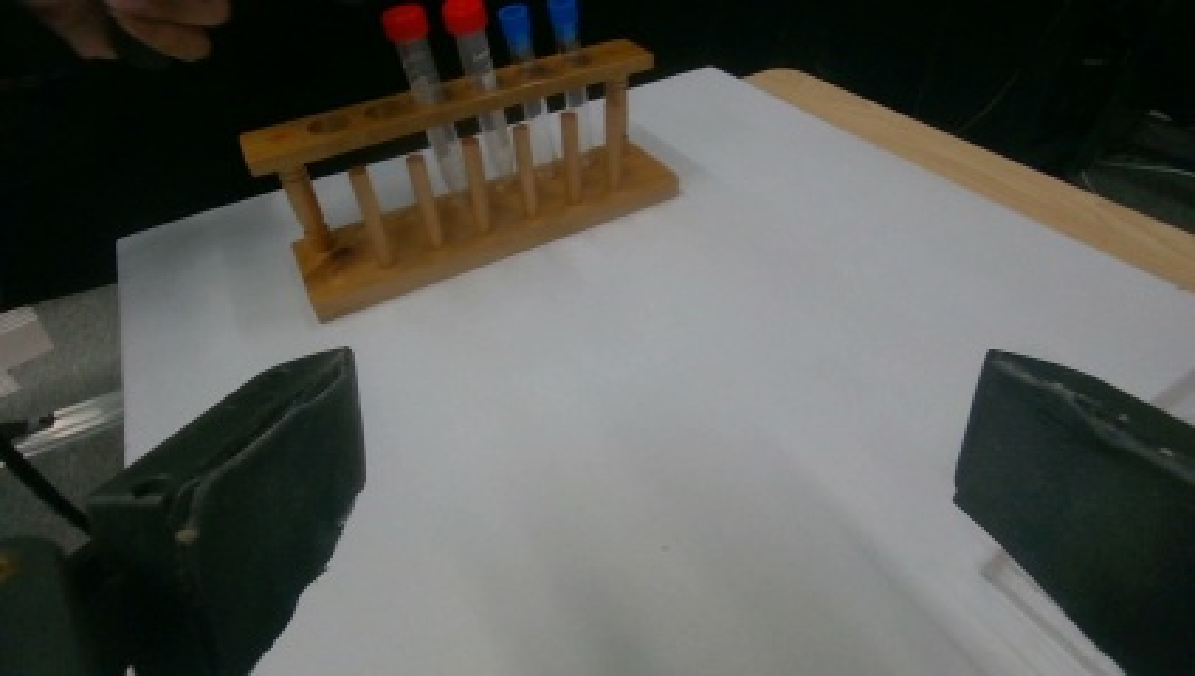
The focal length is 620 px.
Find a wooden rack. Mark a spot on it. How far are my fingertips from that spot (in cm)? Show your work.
Where the fingertips would meet: at (644, 372), depth ≈ 11.2 cm
Wooden rack: at (387, 254), depth ≈ 34.6 cm
Forward = object depth − fingertip depth = 34.6 − 11.2 = 23.4 cm
Right of the fingertips ≈ -12.7 cm
Down from the fingertips ≈ -5.3 cm
Straight-line distance = √(forward² + right² + down²) = √(23.4² + (-12.7)² + (-5.3)²) = 27.1 cm
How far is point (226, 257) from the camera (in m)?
0.392
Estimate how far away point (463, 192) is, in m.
0.388
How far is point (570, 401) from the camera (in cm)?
28.9
